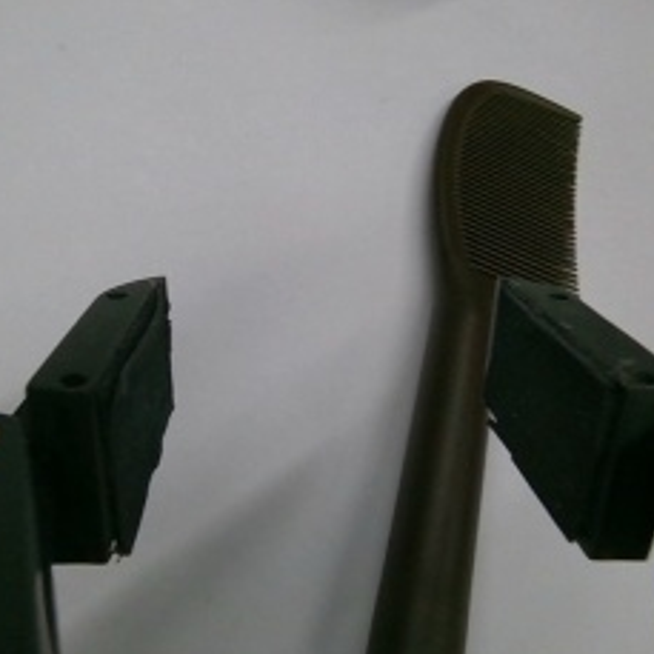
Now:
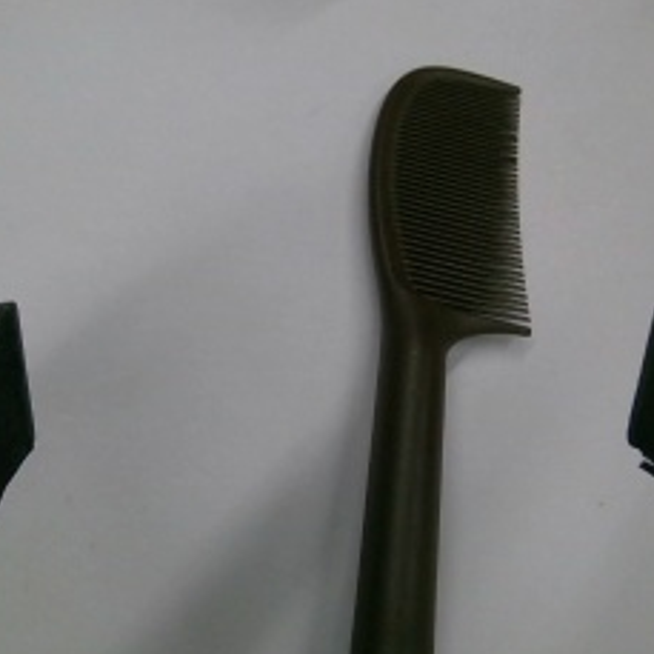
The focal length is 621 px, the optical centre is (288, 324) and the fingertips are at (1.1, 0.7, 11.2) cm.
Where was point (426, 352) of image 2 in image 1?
[482, 319]
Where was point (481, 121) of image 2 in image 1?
[542, 135]
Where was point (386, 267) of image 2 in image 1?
[446, 240]
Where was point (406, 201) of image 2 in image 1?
[469, 188]
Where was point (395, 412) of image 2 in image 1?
[446, 370]
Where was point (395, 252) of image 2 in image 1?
[455, 230]
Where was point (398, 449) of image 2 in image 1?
[448, 404]
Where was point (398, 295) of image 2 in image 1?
[455, 266]
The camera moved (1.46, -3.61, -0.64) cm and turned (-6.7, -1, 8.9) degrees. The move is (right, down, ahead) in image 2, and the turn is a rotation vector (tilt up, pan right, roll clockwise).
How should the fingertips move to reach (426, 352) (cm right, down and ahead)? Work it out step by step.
In image 1: (482, 319)
Lens distortion: small
Without the rotation = (482, 319) rotated by (6.7, 1, -8.9) degrees = (487, 215)
Disparity in y = 215 − 352 = -137 px
Pixels from centre = 215 − 324 = -109 px
Depth = (focal length × move down − pixels from centre × move ahead) / disparity = (621 × (-3.61) − (-109) × (-0.64)) / (-137) = (-2241.81 − 69.76) / (-137) = -2311.57 / (-137) = 16.9 cm
Right of the camera = (x − centre x) × depth / focal length = (426 − 288) × 16.9 / 621 = 3.8 cm
Down from the camera = (y − centre y) × depth / focal length = (352 − 324) × 16.9 / 621 = 0.8 cm
Offset = (right, down, depth) − fingertips = (3.8, 0.8, 16.9) − (1.1, 0.7, 11.2) = (2.7, 0.1, 5.7) cm
If I closed now, would that point be between the fingertips? no
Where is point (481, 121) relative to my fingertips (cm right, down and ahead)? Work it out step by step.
In image 1: (542, 135)
Lens distortion: small
Without the rotation = (542, 135) rotated by (6.7, 1, -8.9) degrees = (527, 10)
Disparity in y = 10 − 121 = -111 px
Pixels from centre = 10 − 324 = -314 px
Depth = (focal length × move down − pixels from centre × move ahead) / disparity = (621 × (-3.61) − (-314) × (-0.64)) / (-111) = (-2241.81 − 200.96) / (-111) = -2442.77 / (-111) = 22.0 cm
Right of the camera = (x − centre x) × depth / focal length = (481 − 288) × 22.0 / 621 = 6.8 cm
Down from the camera = (y − centre y) × depth / focal length = (121 − 324) × 22.0 / 621 = -7.2 cm
Offset = (right, down, depth) − fingertips = (6.8, -7.2, 22.0) − (1.1, 0.7, 11.2) = (5.7, -7.9, 10.8) cm
If I closed now, would that point be between the fingertips? no
